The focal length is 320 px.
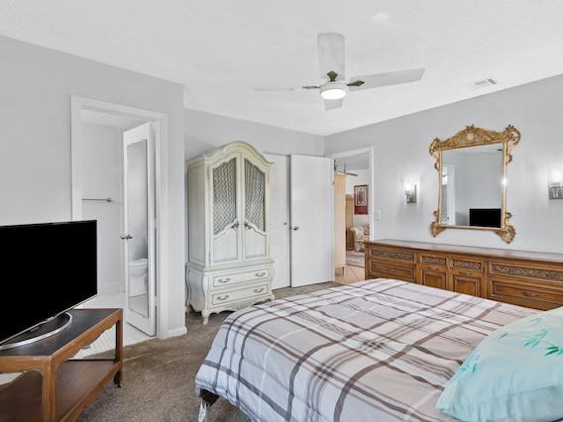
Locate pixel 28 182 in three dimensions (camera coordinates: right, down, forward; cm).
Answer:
(-186, -21, 232)

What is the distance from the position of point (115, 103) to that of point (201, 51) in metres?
0.91

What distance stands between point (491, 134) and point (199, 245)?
332cm

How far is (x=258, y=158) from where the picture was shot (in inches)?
149

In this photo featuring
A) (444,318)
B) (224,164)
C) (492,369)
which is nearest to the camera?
(492,369)

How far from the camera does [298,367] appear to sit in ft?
4.26

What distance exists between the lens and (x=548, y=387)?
80cm

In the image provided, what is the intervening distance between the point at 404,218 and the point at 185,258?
283cm

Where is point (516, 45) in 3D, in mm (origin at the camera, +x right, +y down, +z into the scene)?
(1730, -1220, 2364)

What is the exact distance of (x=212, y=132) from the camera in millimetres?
4103

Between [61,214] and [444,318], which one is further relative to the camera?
[61,214]

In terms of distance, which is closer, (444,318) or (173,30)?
(444,318)

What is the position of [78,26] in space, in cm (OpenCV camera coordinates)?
(-137, -125, 214)

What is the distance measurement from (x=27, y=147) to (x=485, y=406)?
3.00 m

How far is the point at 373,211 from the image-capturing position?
15.1 ft

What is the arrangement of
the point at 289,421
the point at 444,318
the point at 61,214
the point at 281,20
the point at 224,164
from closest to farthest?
1. the point at 289,421
2. the point at 444,318
3. the point at 281,20
4. the point at 61,214
5. the point at 224,164

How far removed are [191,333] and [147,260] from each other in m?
0.85

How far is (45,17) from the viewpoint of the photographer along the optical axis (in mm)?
2051

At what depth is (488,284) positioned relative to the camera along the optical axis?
2.95 m

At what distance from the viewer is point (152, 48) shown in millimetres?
2422

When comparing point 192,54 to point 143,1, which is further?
point 192,54

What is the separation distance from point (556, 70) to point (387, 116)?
172 cm

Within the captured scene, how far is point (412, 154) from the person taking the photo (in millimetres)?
4104
